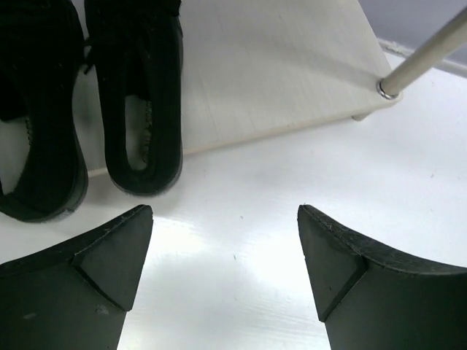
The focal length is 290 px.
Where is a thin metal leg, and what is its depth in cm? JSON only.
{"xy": [419, 55], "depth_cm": 28.8}
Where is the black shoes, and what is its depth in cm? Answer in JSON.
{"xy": [169, 137], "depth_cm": 23.9}
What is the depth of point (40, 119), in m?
0.203
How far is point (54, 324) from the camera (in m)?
0.072
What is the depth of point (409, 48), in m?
0.468
